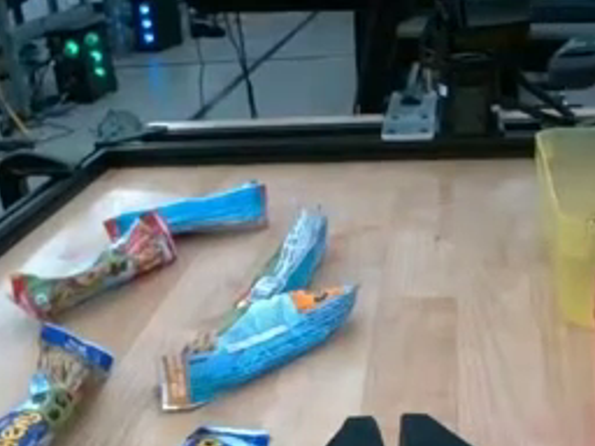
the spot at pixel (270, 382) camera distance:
16.0 in.
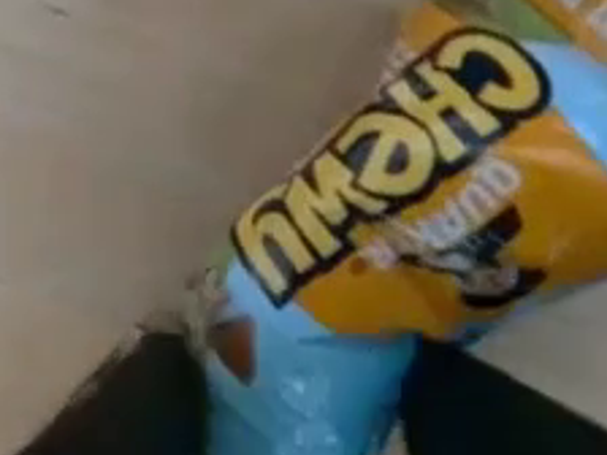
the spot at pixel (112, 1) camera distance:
3.6 in.
